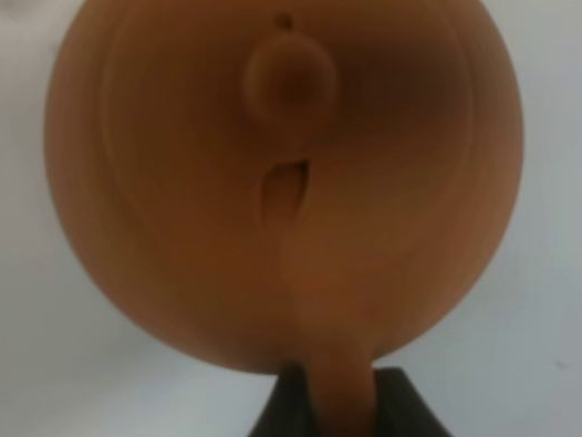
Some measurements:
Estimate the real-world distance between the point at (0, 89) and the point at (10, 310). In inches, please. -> 2.4 in
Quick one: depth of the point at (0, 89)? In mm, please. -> 165 mm
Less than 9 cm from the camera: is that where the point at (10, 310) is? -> Nope
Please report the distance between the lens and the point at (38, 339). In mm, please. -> 200 mm
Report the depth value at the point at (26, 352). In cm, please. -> 19.8 cm
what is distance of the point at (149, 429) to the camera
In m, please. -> 0.260 m
